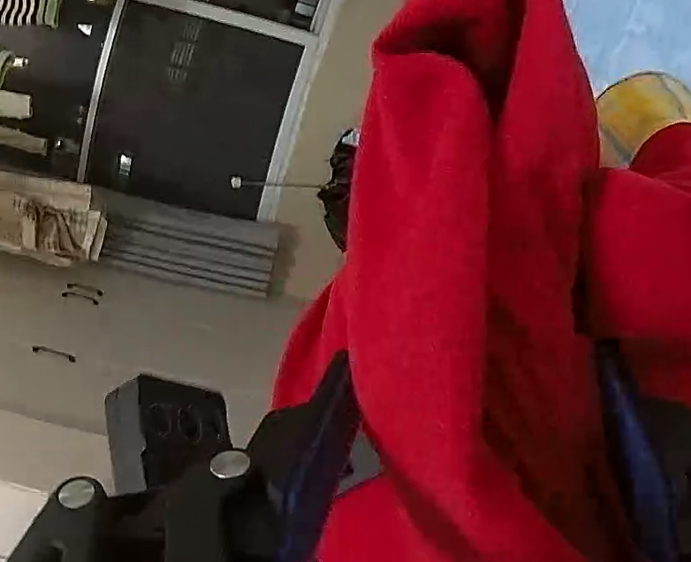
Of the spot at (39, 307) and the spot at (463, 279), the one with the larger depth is the spot at (39, 307).
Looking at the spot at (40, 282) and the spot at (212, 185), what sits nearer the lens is the spot at (40, 282).
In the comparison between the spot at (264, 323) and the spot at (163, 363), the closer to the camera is the spot at (163, 363).
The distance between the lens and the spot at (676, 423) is 0.08 metres.
